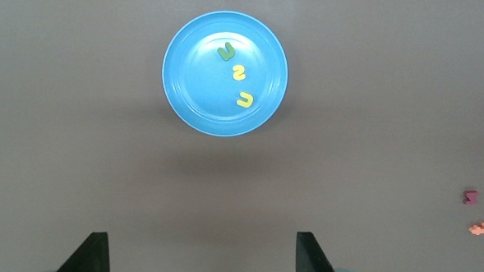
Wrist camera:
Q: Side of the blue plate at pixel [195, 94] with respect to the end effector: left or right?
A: Left.
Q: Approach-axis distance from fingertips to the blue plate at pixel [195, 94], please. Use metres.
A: 0.366 m.
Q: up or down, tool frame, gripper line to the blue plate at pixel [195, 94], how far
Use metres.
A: Up 0.071 m.
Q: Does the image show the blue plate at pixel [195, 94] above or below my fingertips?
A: Above.
